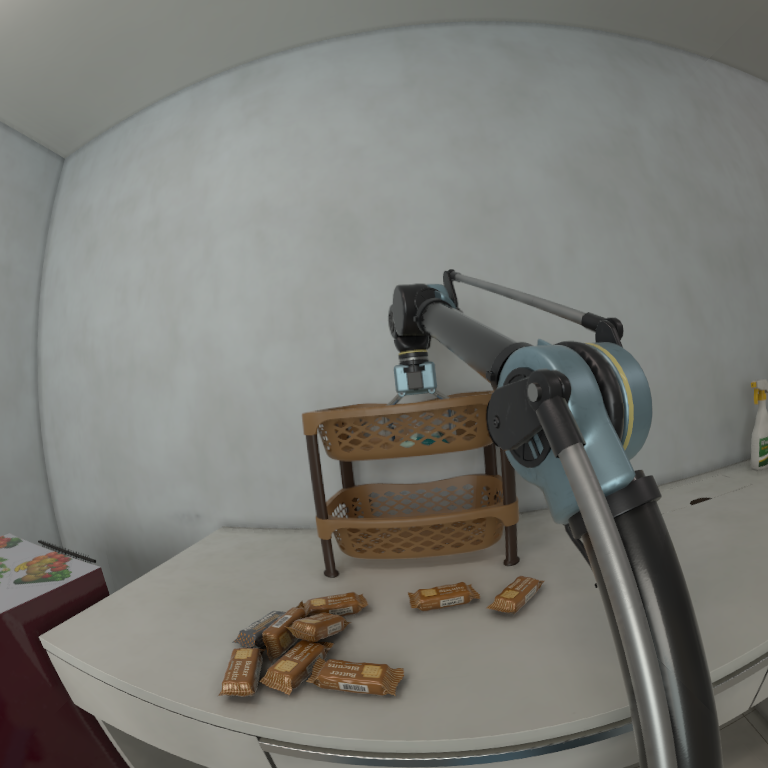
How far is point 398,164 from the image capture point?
98.0cm

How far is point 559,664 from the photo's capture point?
0.34 meters

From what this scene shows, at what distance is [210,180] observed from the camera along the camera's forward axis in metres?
1.06

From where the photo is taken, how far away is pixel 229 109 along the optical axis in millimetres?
1067

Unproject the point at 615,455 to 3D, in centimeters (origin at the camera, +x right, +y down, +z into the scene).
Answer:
(15.8, 4.9, 22.0)

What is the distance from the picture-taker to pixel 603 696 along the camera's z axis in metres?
0.26

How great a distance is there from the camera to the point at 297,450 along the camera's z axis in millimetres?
1006

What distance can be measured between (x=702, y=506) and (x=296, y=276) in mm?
1234

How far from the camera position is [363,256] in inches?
38.95

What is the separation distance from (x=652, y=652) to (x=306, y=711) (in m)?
0.39

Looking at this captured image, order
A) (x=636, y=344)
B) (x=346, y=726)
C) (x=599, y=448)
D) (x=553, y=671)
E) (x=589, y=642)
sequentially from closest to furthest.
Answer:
(x=599, y=448)
(x=346, y=726)
(x=553, y=671)
(x=589, y=642)
(x=636, y=344)

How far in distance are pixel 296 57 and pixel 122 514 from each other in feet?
6.07

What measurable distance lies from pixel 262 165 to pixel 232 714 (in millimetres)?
1344

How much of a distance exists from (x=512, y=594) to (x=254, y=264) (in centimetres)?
104.3

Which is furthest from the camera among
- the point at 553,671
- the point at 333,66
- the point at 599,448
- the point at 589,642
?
the point at 333,66

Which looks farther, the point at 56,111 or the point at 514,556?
the point at 56,111

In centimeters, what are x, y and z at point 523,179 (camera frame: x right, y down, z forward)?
(40.6, -59.4, 93.2)

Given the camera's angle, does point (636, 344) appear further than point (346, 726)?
Yes

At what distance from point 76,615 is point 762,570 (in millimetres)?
1208

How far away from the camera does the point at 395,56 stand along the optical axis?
98.7 centimetres

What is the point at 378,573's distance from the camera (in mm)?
692

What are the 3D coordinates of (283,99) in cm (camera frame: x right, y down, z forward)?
(-35.7, -101.0, 103.7)

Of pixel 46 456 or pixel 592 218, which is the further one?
pixel 46 456
